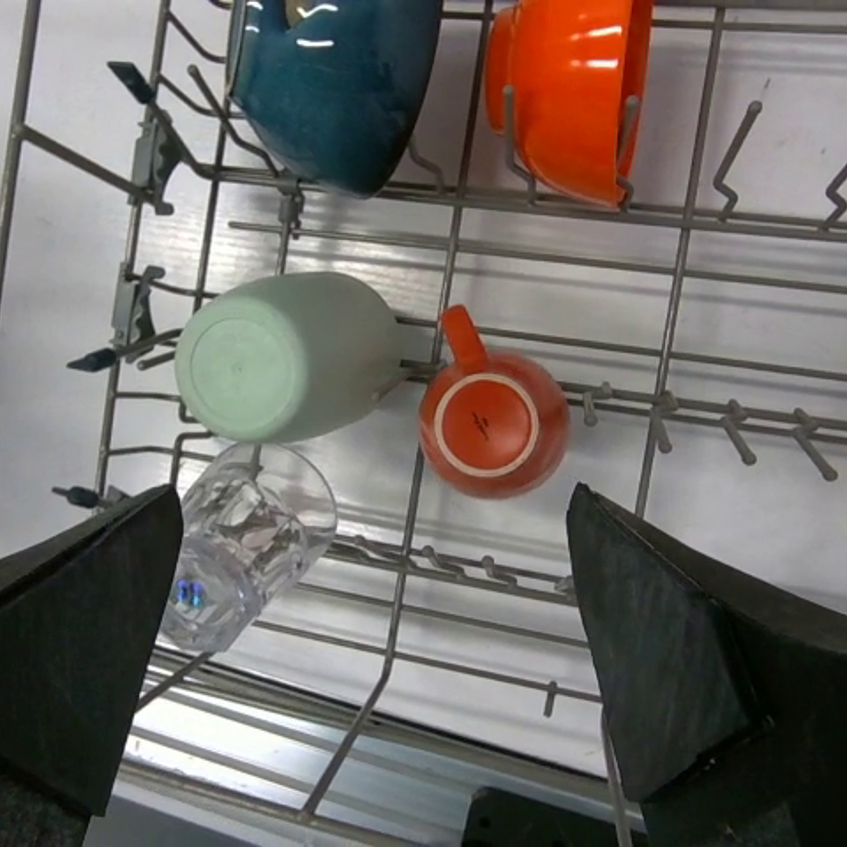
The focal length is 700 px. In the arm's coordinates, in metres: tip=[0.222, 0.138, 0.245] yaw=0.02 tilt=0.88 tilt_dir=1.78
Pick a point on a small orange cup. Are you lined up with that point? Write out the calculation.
Small orange cup: pixel (493, 410)
Spot straight below the gripper: (449, 464)
Error right in the image ≈ 0.016 m
Error up in the image ≈ 0.020 m
Image right, in the arm's axes = (cos(yaw), sin(yaw)) = (cos(0.02), sin(0.02)) = (1.000, 0.020)
Image up, in the arm's axes = (-sin(yaw), cos(yaw)) = (-0.020, 1.000)
Move = error right · image right + error up · image up = 0.016 · (1.000, 0.020) + 0.020 · (-0.020, 1.000) = (0.016, 0.020) m
Goal = tip + move = (0.222, 0.138) + (0.016, 0.020) = (0.238, 0.158) m
Distance to move = √(0.016² + 0.020²) = 0.026 m
Lined up (within 0.02 m)? 0.026 ≥ 0.02, so no
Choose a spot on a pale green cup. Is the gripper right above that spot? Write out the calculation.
Pale green cup: pixel (288, 357)
Spot straight below the gripper: (449, 464)
Error right in the image ≈ -0.053 m
Error up in the image ≈ 0.038 m
Image right, in the arm's axes = (cos(yaw), sin(yaw)) = (cos(0.02), sin(0.02)) = (1.000, 0.020)
Image up, in the arm's axes = (-sin(yaw), cos(yaw)) = (-0.020, 1.000)
Move = error right · image right + error up · image up = -0.053 · (1.000, 0.020) + 0.038 · (-0.020, 1.000) = (-0.054, 0.037) m
Goal = tip + move = (0.222, 0.138) + (-0.054, 0.037) = (0.168, 0.175) m
Distance to move = √((-0.054)² + 0.037²) = 0.065 m
Lined up (within 0.02 m)? 0.065 ≥ 0.02, so no
